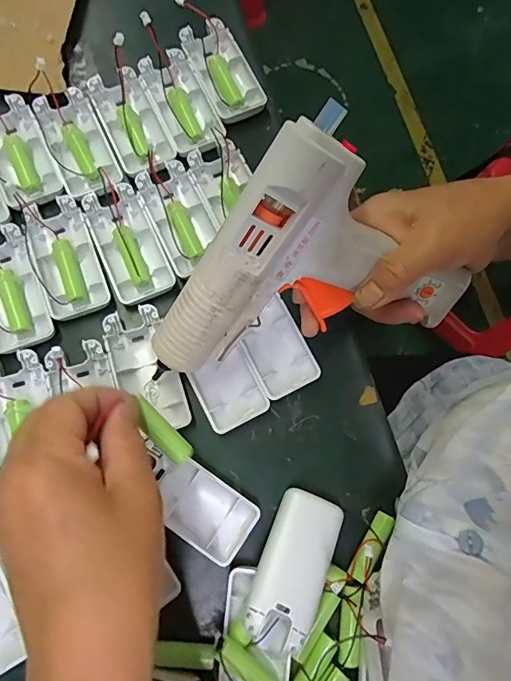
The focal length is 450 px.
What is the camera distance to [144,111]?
0.373 meters

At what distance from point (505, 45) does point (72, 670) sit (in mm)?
1755

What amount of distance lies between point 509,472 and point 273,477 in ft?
0.515

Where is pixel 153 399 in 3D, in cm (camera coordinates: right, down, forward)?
(-7.6, 4.4, 33.4)

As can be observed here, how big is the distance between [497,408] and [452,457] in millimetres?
39

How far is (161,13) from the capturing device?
1.338ft

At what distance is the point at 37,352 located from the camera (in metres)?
0.332

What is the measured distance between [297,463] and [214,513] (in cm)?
7.1

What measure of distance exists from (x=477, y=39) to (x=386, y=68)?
0.366 meters

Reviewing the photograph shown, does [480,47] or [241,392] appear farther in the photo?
[480,47]

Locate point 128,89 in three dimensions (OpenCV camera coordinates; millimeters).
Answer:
(-108, -214, 381)

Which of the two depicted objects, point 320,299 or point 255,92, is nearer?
point 320,299

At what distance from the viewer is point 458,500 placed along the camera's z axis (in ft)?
0.887

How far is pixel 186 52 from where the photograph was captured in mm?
380

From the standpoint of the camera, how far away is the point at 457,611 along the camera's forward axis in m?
0.239

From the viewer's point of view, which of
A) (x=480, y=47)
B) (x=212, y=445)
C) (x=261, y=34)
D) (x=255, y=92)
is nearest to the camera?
(x=212, y=445)

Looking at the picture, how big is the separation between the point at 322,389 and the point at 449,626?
0.167 meters

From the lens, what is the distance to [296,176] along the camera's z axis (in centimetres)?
23.0

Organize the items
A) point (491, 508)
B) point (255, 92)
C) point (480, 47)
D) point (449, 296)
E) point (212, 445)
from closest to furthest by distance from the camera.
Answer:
1. point (491, 508)
2. point (449, 296)
3. point (212, 445)
4. point (255, 92)
5. point (480, 47)

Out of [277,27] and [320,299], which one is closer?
[320,299]

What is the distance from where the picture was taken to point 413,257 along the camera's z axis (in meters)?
0.264

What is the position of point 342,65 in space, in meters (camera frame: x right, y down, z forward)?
(0.241, -0.764, 1.245)

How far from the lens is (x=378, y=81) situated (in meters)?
1.230
